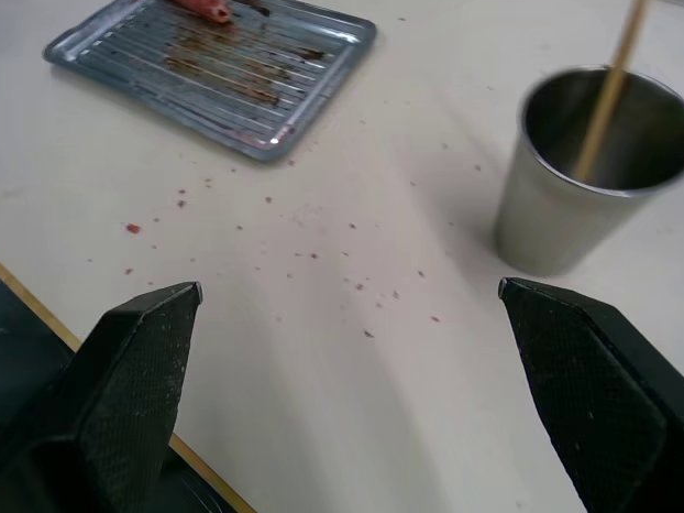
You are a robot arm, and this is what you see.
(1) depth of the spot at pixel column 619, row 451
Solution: Roughly 64 millimeters
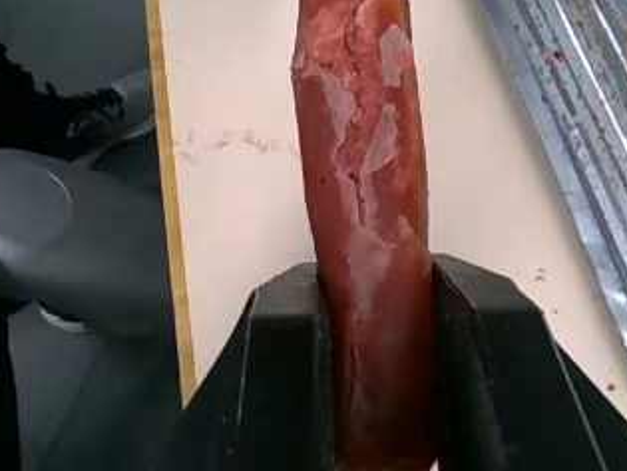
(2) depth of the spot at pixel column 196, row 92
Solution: Roughly 296 millimeters
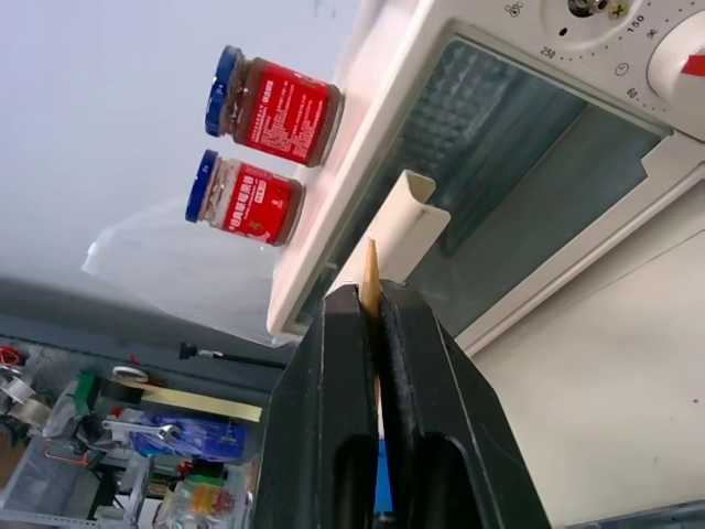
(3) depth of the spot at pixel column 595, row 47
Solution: Roughly 168 millimeters
